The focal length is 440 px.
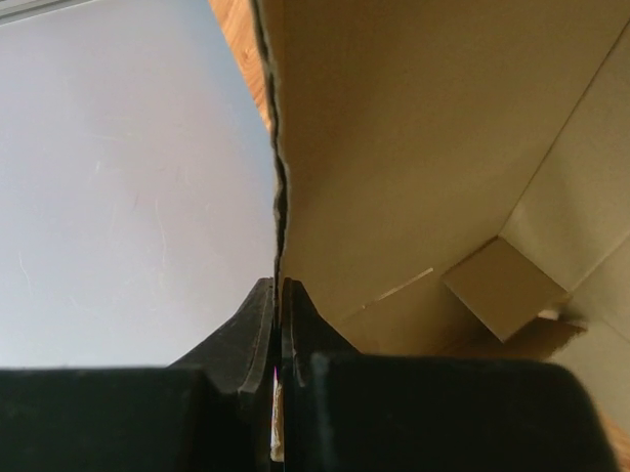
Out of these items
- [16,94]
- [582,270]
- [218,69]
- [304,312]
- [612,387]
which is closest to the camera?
[304,312]

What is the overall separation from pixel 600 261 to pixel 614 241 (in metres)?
0.02

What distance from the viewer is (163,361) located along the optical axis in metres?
0.57

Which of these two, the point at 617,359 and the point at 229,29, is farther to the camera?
the point at 229,29

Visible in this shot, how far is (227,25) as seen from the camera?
53.9 centimetres

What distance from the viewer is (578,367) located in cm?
31.2

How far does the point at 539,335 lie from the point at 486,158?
140 millimetres

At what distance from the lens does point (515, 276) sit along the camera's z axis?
0.957ft

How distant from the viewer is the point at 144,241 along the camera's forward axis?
0.57 metres

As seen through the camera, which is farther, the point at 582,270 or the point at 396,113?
the point at 582,270

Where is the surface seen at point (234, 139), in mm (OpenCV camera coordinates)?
(-116, -136, 616)

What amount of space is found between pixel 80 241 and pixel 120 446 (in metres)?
0.58

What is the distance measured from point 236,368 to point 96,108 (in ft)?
1.88

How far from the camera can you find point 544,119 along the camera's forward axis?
8.90 inches

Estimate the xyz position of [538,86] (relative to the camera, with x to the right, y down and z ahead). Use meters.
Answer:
(0.100, -0.067, 0.205)

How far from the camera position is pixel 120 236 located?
554mm

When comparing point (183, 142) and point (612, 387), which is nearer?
point (612, 387)

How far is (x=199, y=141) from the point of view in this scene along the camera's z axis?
0.60 m

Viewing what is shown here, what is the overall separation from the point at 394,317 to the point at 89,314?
0.43m

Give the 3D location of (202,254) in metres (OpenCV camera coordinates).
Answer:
(-0.156, 0.026, 0.597)

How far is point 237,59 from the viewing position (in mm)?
558

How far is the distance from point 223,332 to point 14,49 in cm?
59.5

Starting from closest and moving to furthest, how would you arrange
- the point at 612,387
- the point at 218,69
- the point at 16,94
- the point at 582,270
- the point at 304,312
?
the point at 304,312
the point at 582,270
the point at 612,387
the point at 16,94
the point at 218,69
